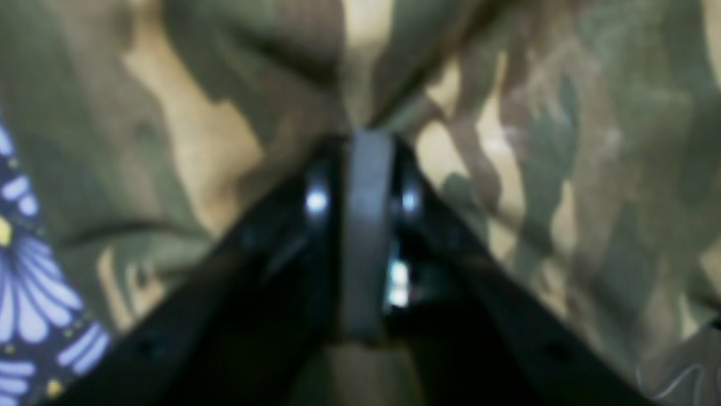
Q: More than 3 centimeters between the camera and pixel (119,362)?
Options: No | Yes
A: Yes
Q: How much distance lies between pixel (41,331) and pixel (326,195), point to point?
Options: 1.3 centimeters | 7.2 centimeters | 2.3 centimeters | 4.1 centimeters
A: 7.2 centimeters
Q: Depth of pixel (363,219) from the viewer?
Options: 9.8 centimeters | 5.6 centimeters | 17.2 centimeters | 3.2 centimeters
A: 9.8 centimeters
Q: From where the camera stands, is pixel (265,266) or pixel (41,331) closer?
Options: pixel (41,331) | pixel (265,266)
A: pixel (265,266)
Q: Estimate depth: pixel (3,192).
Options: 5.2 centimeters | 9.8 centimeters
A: 9.8 centimeters
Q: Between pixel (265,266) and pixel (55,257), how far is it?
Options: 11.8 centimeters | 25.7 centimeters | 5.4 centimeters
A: 5.4 centimeters
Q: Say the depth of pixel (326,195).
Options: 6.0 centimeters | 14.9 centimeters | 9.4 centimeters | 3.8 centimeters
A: 9.4 centimeters
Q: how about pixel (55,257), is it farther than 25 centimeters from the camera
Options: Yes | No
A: No
